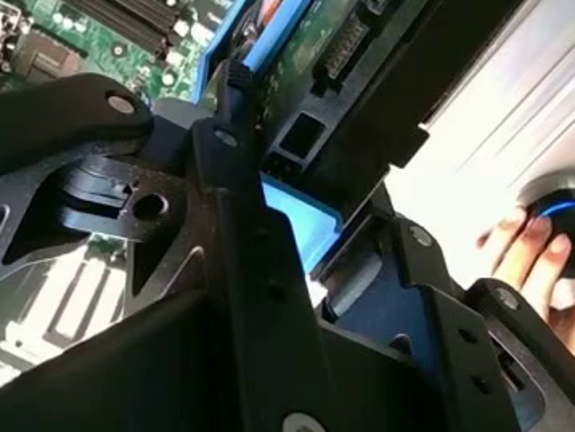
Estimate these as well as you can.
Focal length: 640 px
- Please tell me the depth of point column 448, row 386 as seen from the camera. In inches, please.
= 3.5
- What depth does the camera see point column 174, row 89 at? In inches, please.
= 17.2
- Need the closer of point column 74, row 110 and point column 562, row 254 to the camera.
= point column 74, row 110
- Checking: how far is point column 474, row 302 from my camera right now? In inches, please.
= 4.9
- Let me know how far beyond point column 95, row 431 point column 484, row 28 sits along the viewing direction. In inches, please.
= 2.0
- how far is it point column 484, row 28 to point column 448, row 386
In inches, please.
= 2.5
